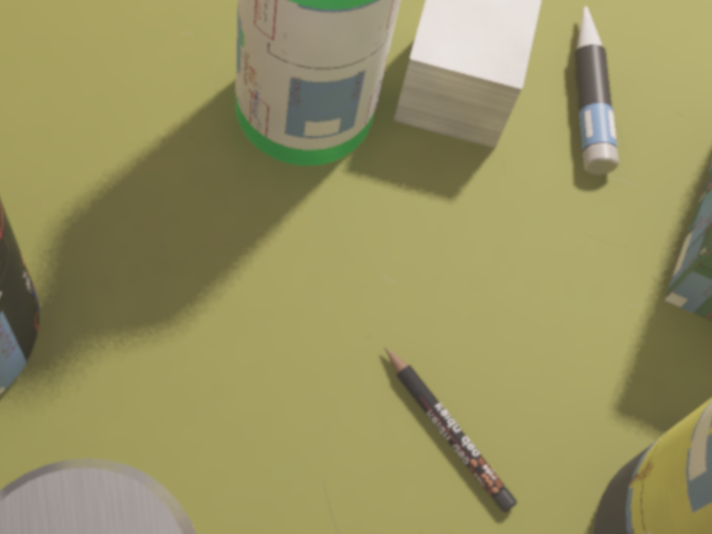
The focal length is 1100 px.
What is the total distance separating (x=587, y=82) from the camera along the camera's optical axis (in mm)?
535

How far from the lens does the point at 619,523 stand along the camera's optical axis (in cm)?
42.7

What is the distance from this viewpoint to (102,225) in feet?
1.607

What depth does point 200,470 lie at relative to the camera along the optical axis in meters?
0.449

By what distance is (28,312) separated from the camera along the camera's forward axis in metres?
0.438

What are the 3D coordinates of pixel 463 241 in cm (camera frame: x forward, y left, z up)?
(50.7, -4.9, 1.2)

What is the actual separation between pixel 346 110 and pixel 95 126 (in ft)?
0.398

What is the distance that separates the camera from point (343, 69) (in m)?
0.447

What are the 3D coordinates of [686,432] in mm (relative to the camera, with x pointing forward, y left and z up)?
(381, -115, -57)

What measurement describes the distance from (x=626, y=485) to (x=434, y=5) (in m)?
0.226

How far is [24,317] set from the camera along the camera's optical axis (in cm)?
43.2

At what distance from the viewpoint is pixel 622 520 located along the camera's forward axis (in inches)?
16.71

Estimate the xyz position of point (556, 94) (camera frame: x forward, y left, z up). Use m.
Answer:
(0.547, -0.100, 0.086)

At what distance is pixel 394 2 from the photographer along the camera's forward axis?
0.430 m
